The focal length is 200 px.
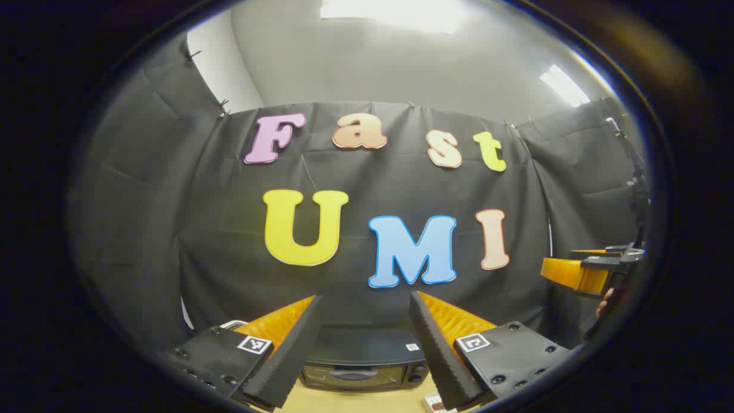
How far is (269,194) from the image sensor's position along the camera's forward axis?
723 millimetres

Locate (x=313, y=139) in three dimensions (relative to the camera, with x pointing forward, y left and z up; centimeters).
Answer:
(83.6, 25.5, 36.0)

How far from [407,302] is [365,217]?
41.6cm

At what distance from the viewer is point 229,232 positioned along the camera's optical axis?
664mm

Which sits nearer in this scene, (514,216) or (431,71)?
(514,216)

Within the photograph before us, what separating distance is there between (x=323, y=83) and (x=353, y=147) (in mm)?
2015

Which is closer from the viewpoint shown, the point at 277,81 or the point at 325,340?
the point at 325,340

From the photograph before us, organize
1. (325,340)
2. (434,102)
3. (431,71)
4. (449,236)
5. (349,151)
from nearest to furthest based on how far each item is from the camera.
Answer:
1. (325,340)
2. (449,236)
3. (349,151)
4. (431,71)
5. (434,102)

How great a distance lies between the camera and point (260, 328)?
0.077 m

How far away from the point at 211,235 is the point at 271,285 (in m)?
0.382

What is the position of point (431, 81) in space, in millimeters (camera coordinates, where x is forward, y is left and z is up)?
(1860, -831, 1827)

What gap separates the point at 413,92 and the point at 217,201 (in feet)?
8.435

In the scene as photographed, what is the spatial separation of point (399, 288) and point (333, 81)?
2.639 metres

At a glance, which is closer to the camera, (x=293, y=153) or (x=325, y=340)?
(x=325, y=340)

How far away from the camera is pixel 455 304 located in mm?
647

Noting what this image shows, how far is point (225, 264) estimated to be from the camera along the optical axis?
0.622 m

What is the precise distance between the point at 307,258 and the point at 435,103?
271.4 cm

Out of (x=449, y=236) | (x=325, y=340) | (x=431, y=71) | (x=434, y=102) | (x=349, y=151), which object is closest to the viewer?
(x=325, y=340)

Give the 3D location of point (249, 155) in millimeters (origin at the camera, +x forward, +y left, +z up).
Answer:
(792, 580, 290)

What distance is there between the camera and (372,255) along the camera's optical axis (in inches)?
27.18

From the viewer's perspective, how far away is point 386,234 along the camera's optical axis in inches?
27.93

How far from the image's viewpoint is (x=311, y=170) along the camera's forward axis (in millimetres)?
782

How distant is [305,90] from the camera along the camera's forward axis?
2108 mm
